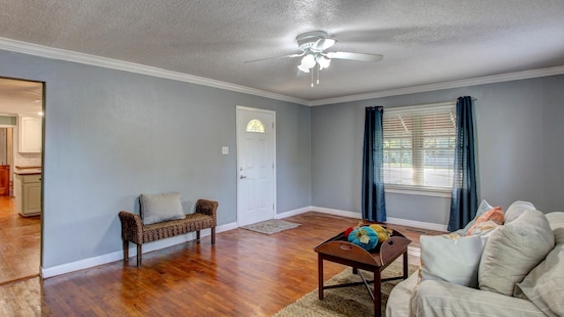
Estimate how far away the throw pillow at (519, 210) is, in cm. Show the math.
Edges: (504, 222), (535, 207)
Physical size ≈ 25.7 cm
Size in pixels = sqrt((535 - 504)^2 + (222 - 207)^2) = 34 px
Focal length ≈ 310 px
Distance = focal length * physical size / size in pixels = 310 * 25.7 / 34 = 234.3 cm
